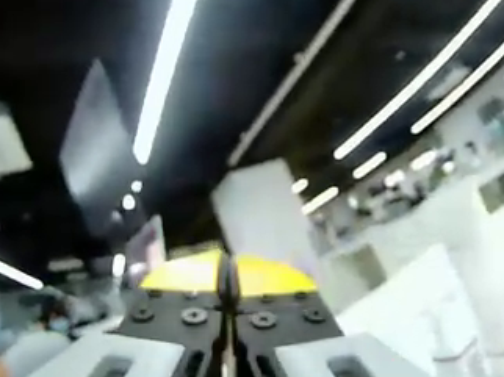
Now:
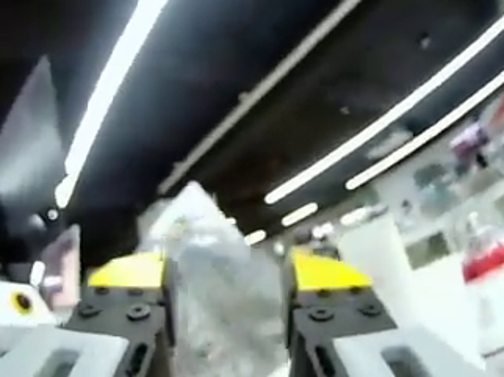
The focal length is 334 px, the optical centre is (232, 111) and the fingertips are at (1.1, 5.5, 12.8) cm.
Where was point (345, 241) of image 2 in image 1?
[416, 191]
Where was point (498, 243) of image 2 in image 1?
out of view
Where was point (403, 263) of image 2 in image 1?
[474, 211]
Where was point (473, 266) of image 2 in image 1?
out of view
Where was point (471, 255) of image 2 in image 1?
out of view
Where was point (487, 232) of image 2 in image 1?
out of view
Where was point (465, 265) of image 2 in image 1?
out of view
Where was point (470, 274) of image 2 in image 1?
out of view
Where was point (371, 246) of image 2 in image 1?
[437, 202]
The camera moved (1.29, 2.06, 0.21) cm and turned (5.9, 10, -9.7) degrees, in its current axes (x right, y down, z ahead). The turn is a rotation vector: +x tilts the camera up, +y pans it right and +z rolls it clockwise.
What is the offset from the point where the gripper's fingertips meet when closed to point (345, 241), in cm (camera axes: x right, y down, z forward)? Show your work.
Same point in image 1: (416, 191)
Lens distortion: too large to triangulate
Estimated depth ≈ 23.9 cm
Right of the camera ≈ 8.9 cm
Down from the camera ≈ 10.4 cm
Offset = (right, down, depth) − fingertips = (8.9, 10.4, 23.9) − (1.1, 5.5, 12.8) = (7.8, 4.9, 11.1) cm
Between the fingers? no
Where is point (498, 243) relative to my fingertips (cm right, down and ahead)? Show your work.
Same point in image 1: out of view, so can't triangulate
Estimated depth ≈ 14.2 cm
Right of the camera ≈ 16.2 cm
Down from the camera ≈ 8.0 cm
Offset = (right, down, depth) − fingertips = (16.2, 8.0, 14.2) − (1.1, 5.5, 12.8) = (15.1, 2.5, 1.4) cm
Between the fingers? no
